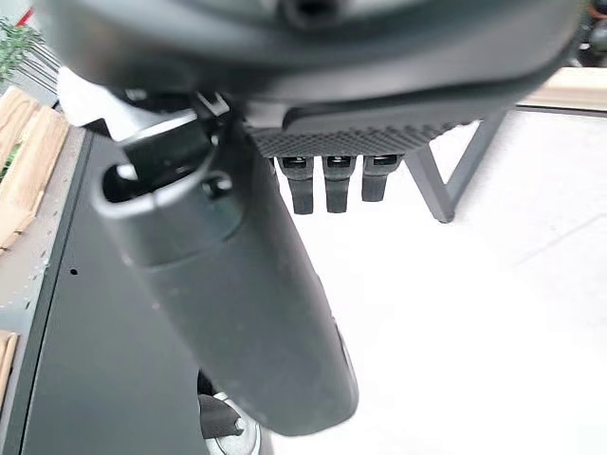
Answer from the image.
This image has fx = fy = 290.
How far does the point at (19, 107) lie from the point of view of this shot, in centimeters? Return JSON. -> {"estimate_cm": 67.2}
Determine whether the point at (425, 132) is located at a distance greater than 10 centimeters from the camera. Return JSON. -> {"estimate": false}
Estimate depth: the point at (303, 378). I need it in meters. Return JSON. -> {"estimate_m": 0.075}
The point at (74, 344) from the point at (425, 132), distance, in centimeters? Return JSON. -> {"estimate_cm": 51.2}
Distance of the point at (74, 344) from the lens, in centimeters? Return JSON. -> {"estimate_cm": 39.8}
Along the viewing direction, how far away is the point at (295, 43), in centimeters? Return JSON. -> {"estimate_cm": 4.2}
